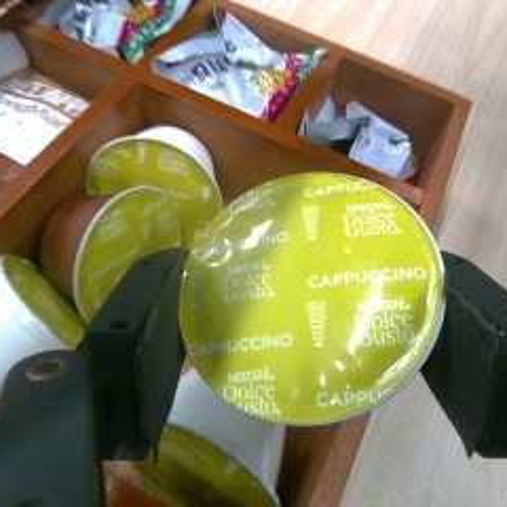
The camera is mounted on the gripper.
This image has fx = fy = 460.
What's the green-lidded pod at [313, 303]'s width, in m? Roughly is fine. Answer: 0.05 m
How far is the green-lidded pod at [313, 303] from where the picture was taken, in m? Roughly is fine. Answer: 0.08 m
